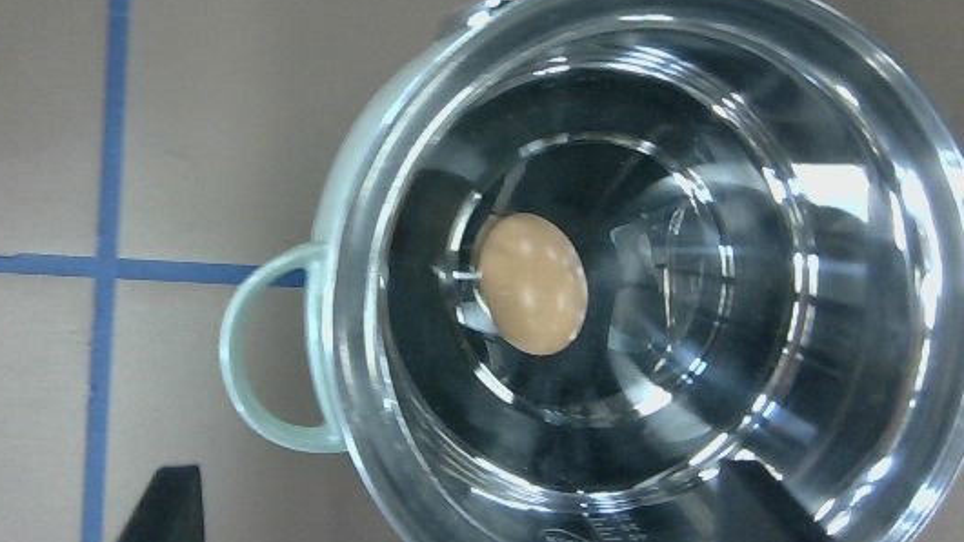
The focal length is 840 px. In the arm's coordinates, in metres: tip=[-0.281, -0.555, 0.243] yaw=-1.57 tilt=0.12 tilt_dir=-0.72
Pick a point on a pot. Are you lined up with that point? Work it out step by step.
Pot: at (370, 368)
Spot straight below the gripper: (395, 343)
Offset right in the picture ≈ -0.010 m
Offset up in the picture ≈ -0.006 m
Picture right, in the arm's axes = (cos(yaw), sin(yaw)) = (cos(-1.57), sin(-1.57)) = (0.001, -1.000)
Picture up, in the arm's axes = (-sin(yaw), cos(yaw)) = (1.000, 0.001)
Move = offset right × picture right + offset up × picture up = -0.010 × (0.001, -1.000) + (-0.006) × (1.000, 0.001) = (-0.006, 0.010) m
New position = tip + move = (-0.281, -0.555) + (-0.006, 0.010) = (-0.287, -0.545) m
Distance to move = √((-0.006)² + 0.010²) = 0.012 m
Lined up (within 0.02 m)? 0.012 < 0.02, so yes
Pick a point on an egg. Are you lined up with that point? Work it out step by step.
Egg: at (532, 282)
Spot straight below the gripper: (395, 343)
Offset right in the picture ≈ 0.058 m
Offset up in the picture ≈ 0.013 m
Picture right, in the arm's axes = (cos(yaw), sin(yaw)) = (cos(-1.57), sin(-1.57)) = (0.001, -1.000)
Picture up, in the arm's axes = (-sin(yaw), cos(yaw)) = (1.000, 0.001)
Move = offset right × picture right + offset up × picture up = 0.058 × (0.001, -1.000) + 0.013 × (1.000, 0.001) = (0.013, -0.058) m
New position = tip + move = (-0.281, -0.555) + (0.013, -0.058) = (-0.268, -0.613) m
Distance to move = √(0.013² + (-0.058)²) = 0.059 m
Lined up (within 0.02 m)? 0.059 ≥ 0.02, so no
